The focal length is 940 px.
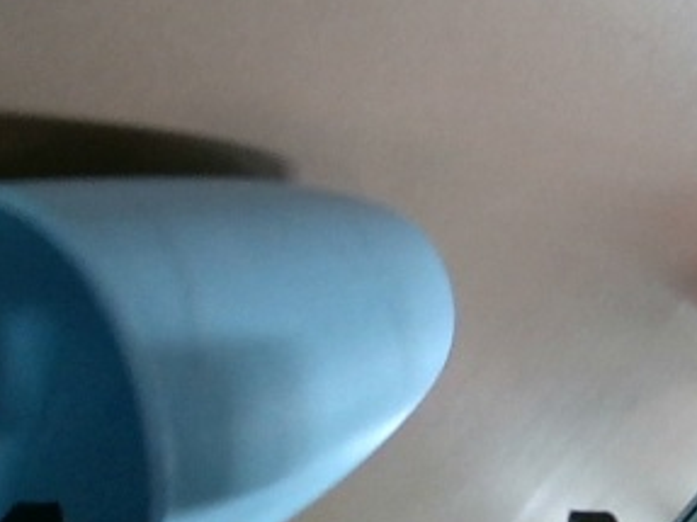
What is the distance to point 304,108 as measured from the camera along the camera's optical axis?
220 mm

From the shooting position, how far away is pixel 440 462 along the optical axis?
1.492ft

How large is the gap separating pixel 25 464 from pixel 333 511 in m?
0.230

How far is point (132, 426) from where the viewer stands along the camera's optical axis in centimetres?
19.1

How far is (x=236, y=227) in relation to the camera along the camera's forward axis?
0.171 m

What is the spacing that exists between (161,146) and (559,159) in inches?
6.90

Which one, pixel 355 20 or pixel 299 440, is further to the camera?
pixel 355 20

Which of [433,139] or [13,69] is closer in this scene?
[13,69]

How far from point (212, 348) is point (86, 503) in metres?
0.053

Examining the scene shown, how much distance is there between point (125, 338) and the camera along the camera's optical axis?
0.452ft

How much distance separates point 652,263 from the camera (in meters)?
0.484

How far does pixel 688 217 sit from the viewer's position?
47.8cm

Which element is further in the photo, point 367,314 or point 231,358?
point 367,314

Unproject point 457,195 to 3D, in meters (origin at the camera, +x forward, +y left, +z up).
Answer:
(0.297, -0.035, 0.021)

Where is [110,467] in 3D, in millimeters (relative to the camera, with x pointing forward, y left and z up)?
(187, 46, -40)

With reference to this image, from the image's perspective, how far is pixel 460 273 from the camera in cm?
33.4

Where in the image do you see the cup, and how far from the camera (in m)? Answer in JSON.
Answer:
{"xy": [161, 389], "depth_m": 0.139}

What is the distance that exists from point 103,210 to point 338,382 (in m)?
0.056
